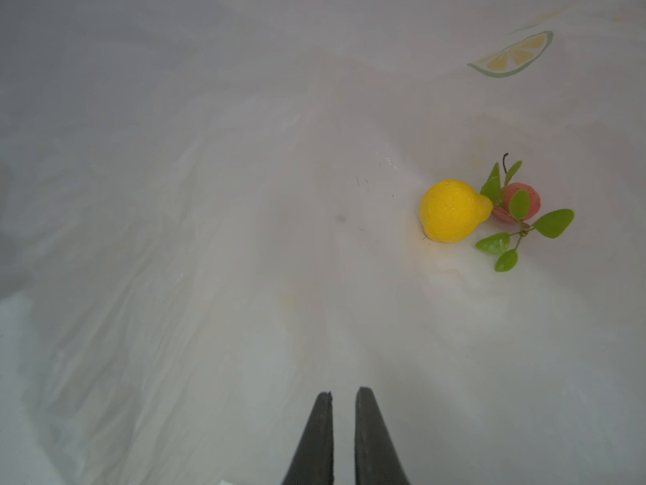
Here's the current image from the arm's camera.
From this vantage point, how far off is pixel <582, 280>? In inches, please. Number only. 10.2
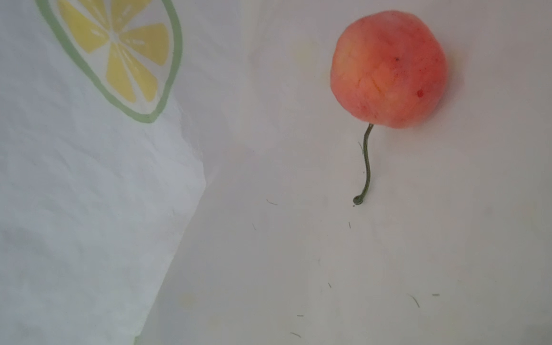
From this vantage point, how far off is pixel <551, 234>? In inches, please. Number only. 2.8
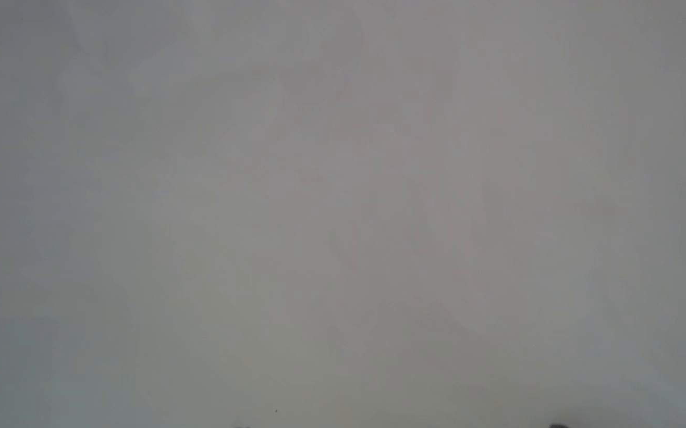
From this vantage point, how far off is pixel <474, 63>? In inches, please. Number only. 6.0
